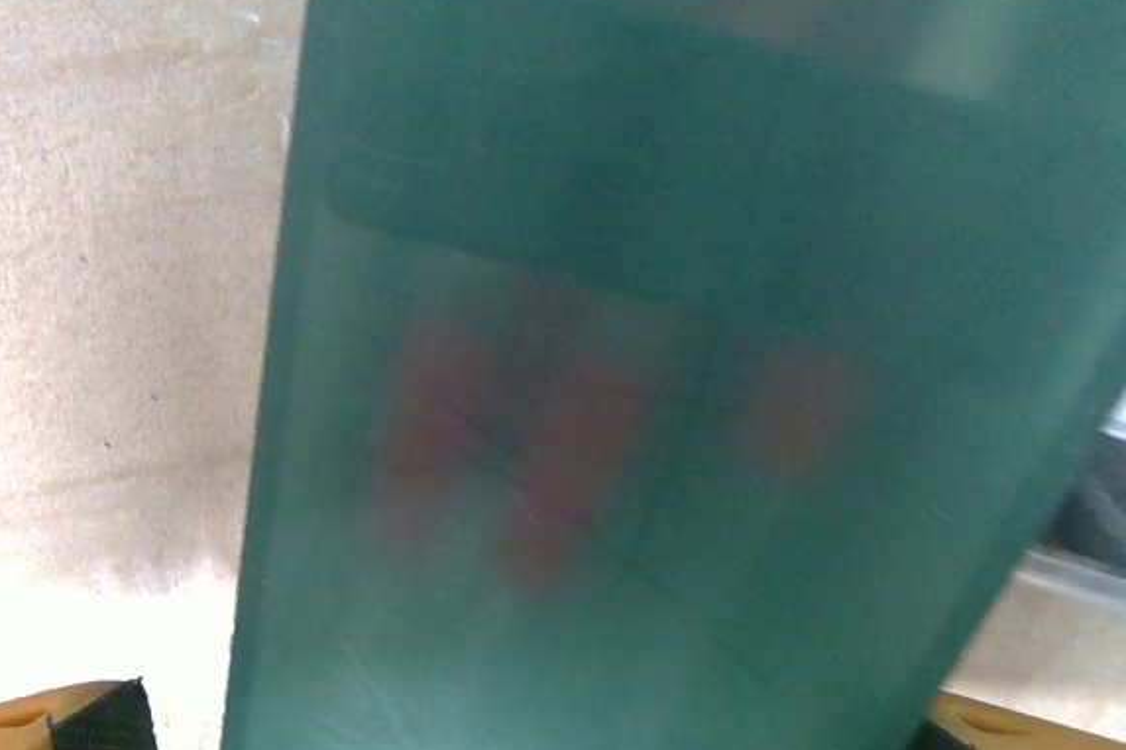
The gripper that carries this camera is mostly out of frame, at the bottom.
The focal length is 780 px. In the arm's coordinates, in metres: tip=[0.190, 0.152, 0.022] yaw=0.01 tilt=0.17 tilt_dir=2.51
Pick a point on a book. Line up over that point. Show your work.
Book: pixel (616, 527)
Going straight down, the gripper lands at: (498, 719)
Error right in the picture ≈ 0.013 m
Error up in the picture ≈ 0.029 m
Picture right, in the arm's axes = (cos(yaw), sin(yaw)) = (cos(0.01), sin(0.01)) = (1.000, 0.010)
Picture up, in the arm's axes = (-sin(yaw), cos(yaw)) = (-0.010, 1.000)
Move = error right × picture right + error up × picture up = 0.013 × (1.000, 0.010) + 0.029 × (-0.010, 1.000) = (0.013, 0.029) m
Goal = tip + move = (0.190, 0.152) + (0.013, 0.029) = (0.203, 0.181) m
Length of the move = √(0.013² + 0.029²) = 0.032 m
Lined up to begin with (within 0.02 m)? 0.032 ≥ 0.02, so no
